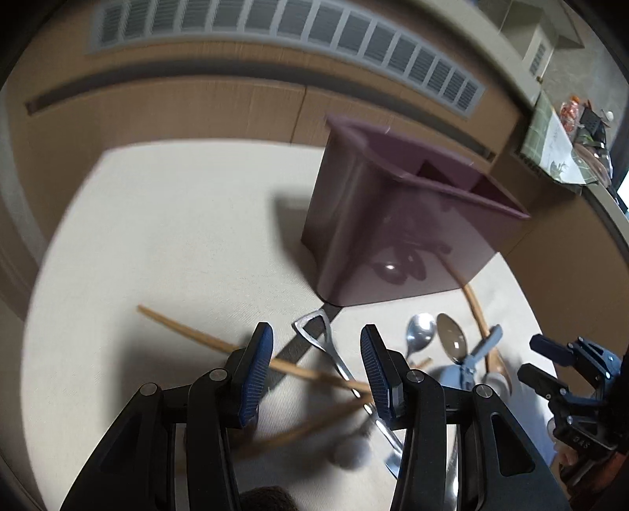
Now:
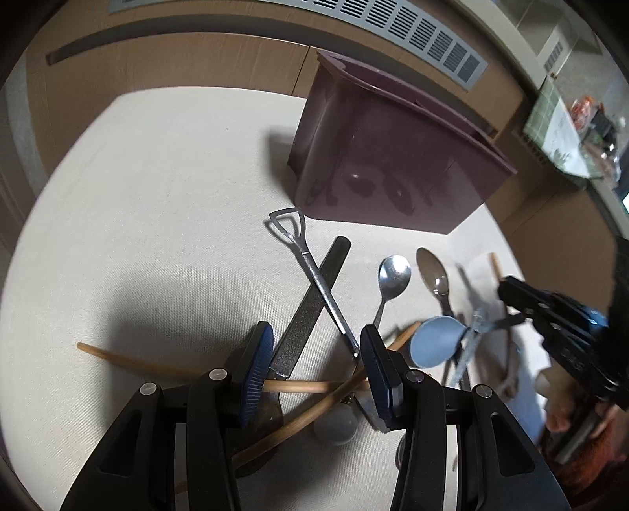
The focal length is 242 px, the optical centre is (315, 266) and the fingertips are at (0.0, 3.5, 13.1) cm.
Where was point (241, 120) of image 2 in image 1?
[244, 182]
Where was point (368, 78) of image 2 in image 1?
[389, 152]
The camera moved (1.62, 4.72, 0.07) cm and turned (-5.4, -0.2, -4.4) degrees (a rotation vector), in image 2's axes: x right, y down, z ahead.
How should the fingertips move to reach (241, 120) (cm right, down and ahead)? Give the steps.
Same point in image 1: (244, 182)
Lens distortion: too large to triangulate
Estimated depth ≈ 21.2 cm
Right of the camera ≈ -7.7 cm
Down from the camera ≈ -15.2 cm
From the fingertips = (right, down, depth) − fingertips = (-7.7, -15.2, 21.2) − (0.0, 3.5, 13.1) = (-7.7, -18.7, 8.1) cm
Between the fingers? no
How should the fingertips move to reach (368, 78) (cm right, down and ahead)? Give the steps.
Same point in image 1: (389, 152)
Lens distortion: too large to triangulate
Estimated depth ≈ 14.1 cm
Right of the camera ≈ 4.1 cm
Down from the camera ≈ -14.4 cm
From the fingertips = (right, down, depth) − fingertips = (4.1, -14.4, 14.1) − (0.0, 3.5, 13.1) = (4.1, -17.9, 1.0) cm
Between the fingers? no
